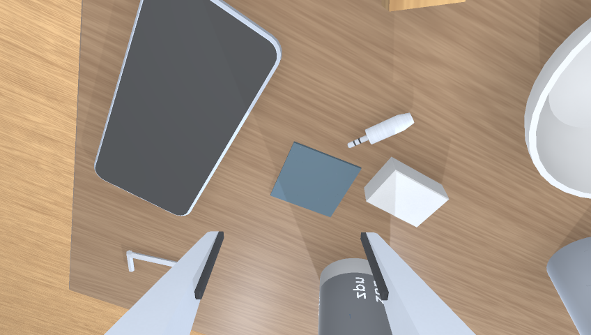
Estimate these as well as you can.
sideways + vertical offset from gripper axis to the plug
[1] 2.2 in left, 1.6 in up [2] 2.2 in left, 1.6 in down [3] 2.2 in right, 1.6 in up [4] 2.2 in right, 1.6 in down
Answer: [3]
How far forward, along the gripper's axis, is the tile at column 314, row 179 from the tips of the jaws?
[1] 5.6 in [2] 2.8 in
Answer: [2]
Sideways and up-down adjustment to point the claw at the hex key?
[1] 5.4 in left, 3.9 in down [2] 5.4 in right, 3.9 in up [3] 5.4 in left, 3.9 in up [4] 5.4 in right, 3.9 in down
Answer: [1]
What would it take, sideways and vertically, for the arm to point at the spot at pixel column 558, row 125?
[1] 6.1 in right, 1.7 in down [2] 6.1 in right, 1.7 in up [3] 6.1 in left, 1.7 in up [4] 6.1 in left, 1.7 in down
Answer: [2]
Which side of the fingers is the tile at column 314, row 179 on, and how far over (inches)?
Answer: 0.6 in right
Camera view: the block at column 405, row 192 left or right of the gripper?
[1] right [2] left
Answer: [1]
How far to the side of the end effector does the spot at pixel column 527, row 87 lie?
[1] 5.2 in right [2] 5.2 in left
Answer: [1]
How far above or below the gripper's pointing line is the phone in the wrist camera image?
[1] 2.3 in up [2] 2.3 in down
Answer: [1]
